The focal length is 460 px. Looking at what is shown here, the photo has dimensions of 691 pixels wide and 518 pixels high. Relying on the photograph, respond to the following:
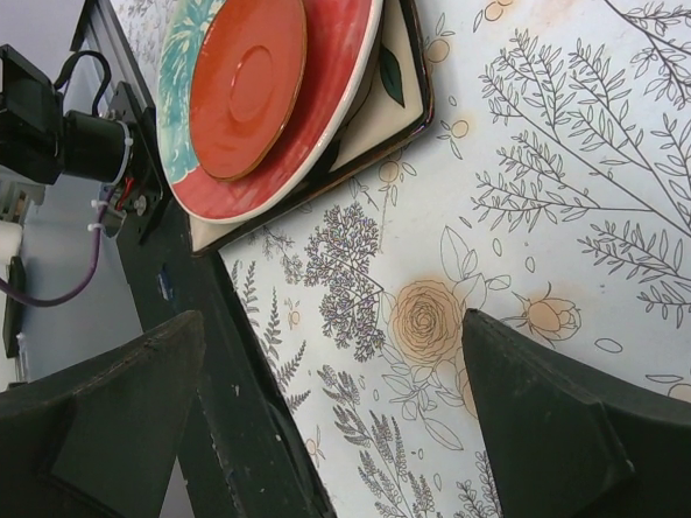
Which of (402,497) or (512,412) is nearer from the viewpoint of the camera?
(512,412)

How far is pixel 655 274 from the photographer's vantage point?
15.2 cm

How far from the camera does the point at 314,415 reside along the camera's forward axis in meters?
0.254

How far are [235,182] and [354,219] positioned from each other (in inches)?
3.25

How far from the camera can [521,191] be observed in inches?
7.28

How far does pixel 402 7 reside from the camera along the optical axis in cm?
21.1

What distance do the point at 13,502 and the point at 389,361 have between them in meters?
0.174

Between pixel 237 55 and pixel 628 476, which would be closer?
pixel 628 476

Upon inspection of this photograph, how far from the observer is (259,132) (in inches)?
9.98

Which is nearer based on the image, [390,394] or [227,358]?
[390,394]

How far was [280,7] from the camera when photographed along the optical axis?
0.248 metres

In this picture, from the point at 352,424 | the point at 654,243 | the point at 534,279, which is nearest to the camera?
the point at 654,243

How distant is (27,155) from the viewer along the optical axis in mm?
376

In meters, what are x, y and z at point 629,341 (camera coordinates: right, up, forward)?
(0.096, -0.028, 0.155)

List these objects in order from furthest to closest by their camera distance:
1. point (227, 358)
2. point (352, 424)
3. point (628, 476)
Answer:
point (227, 358), point (352, 424), point (628, 476)

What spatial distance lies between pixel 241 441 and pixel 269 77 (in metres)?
0.230

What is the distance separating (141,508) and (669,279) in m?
0.165

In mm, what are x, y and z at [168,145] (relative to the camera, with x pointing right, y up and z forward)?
(-129, 82, 329)

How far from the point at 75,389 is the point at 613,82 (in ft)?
0.620

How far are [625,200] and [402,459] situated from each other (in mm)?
144

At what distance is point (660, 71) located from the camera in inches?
6.13

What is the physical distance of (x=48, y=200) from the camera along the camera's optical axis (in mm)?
700

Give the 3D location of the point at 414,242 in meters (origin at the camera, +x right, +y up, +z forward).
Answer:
(0.032, 0.008, 0.218)
